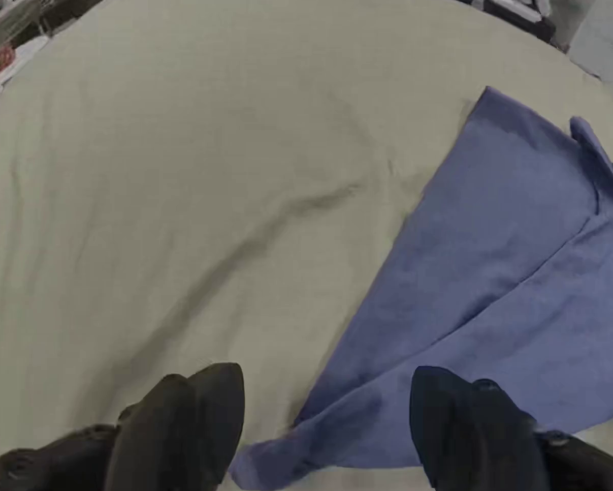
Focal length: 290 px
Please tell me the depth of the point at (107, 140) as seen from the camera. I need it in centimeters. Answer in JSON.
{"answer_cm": 23.4}

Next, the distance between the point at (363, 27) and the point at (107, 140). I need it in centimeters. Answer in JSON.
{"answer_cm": 40.3}

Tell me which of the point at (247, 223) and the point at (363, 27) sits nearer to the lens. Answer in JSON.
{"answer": "point at (247, 223)"}

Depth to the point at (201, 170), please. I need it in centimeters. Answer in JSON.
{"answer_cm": 22.0}

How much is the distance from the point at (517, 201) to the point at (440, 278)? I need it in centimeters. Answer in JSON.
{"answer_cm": 12.8}

